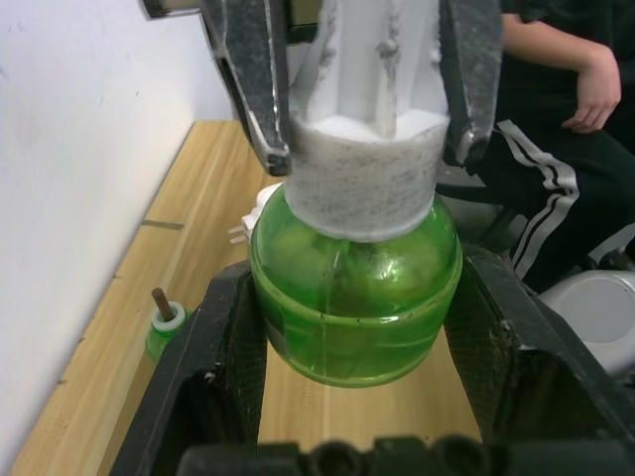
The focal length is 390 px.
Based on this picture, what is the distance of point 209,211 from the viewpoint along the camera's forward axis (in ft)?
1.35

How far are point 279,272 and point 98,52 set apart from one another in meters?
0.36

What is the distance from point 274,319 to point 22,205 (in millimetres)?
269

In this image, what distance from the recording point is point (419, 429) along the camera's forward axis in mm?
257

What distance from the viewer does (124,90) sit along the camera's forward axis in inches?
14.73

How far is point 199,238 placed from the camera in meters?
0.39

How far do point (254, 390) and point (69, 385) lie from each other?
0.29 m

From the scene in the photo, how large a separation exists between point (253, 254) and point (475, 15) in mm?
57

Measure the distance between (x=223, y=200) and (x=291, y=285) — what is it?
1.210 feet

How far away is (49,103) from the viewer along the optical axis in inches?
11.04

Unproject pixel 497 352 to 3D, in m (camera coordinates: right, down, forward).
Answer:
(0.030, 0.019, 0.064)

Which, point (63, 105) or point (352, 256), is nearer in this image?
point (352, 256)

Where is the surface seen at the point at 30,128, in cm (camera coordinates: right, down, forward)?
(-19.4, -7.4, 26.5)

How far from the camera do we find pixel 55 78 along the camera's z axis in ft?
0.94

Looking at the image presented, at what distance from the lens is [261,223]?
7.6 centimetres

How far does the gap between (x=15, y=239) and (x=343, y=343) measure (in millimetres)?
277

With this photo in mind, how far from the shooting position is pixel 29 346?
0.27m

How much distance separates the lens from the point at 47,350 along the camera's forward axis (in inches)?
11.43

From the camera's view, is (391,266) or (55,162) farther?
(55,162)

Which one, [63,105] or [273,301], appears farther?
[63,105]

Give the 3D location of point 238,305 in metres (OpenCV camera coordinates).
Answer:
(-0.014, 0.013, 0.071)

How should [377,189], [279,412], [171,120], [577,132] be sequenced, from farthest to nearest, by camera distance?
[577,132]
[171,120]
[279,412]
[377,189]

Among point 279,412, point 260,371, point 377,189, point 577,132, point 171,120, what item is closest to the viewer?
point 377,189
